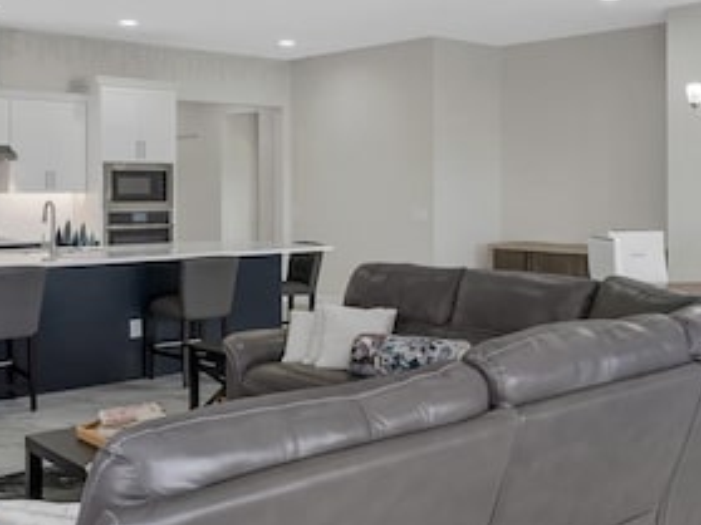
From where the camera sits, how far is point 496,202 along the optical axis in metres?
9.68

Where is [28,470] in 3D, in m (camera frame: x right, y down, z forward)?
(-1.17, 0.76, 3.72)

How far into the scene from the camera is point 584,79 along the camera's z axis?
8828 millimetres

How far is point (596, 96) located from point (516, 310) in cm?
479

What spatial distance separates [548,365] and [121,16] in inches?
267

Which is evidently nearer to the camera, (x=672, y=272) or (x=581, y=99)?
(x=672, y=272)

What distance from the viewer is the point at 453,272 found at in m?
4.95

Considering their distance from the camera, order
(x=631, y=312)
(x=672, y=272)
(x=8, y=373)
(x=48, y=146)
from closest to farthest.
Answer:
(x=631, y=312), (x=8, y=373), (x=672, y=272), (x=48, y=146)

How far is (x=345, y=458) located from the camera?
1763mm

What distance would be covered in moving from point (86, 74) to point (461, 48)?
3586mm

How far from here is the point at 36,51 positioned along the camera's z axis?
8.93 metres

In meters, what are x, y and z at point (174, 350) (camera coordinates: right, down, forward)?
(-1.20, 0.59, 6.80)

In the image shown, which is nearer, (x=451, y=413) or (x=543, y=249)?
(x=451, y=413)

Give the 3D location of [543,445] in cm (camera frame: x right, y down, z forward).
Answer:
(42, 39, 209)

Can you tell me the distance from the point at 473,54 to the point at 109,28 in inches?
136

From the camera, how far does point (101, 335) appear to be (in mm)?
6652

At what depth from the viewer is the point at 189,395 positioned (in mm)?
6135

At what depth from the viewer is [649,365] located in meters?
2.36

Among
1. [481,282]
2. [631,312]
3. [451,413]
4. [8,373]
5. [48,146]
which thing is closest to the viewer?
[451,413]

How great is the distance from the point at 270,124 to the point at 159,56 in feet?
5.37

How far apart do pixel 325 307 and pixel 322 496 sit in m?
3.19

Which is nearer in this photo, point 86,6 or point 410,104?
point 86,6

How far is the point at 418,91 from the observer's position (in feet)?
30.2
